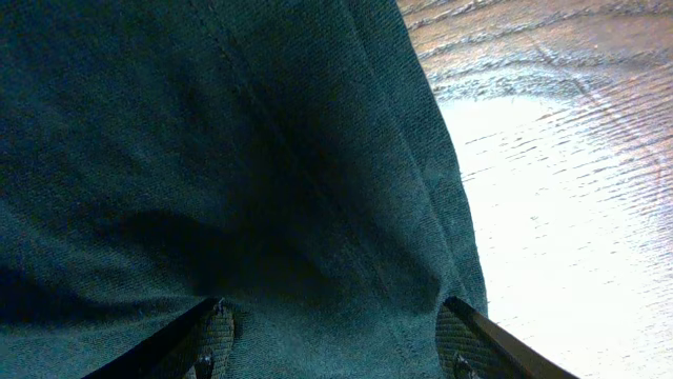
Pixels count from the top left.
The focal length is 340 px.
**How far above or below the gripper's pointing line is the fabric at (x=229, y=163) in the wrist camera image?**
A correction of 4.4 cm up.

**In which lateral direction, left or right, does the fabric at (x=229, y=163) sit relative to the gripper?**
Left, I think.

